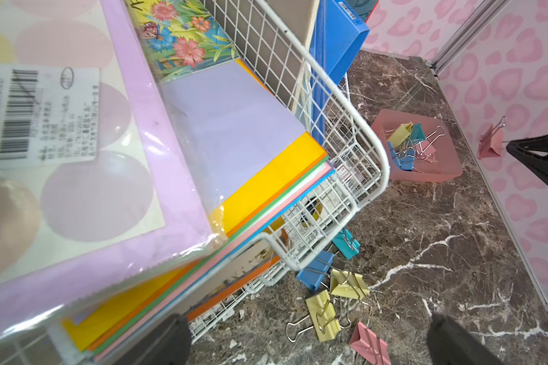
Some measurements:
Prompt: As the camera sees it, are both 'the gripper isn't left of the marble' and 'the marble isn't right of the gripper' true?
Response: no

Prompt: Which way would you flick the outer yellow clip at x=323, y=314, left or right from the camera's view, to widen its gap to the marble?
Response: left

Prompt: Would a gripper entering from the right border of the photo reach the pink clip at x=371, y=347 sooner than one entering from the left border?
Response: yes

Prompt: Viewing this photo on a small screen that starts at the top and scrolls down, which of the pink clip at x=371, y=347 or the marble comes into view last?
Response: the pink clip

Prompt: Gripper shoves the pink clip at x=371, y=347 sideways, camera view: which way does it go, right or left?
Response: right

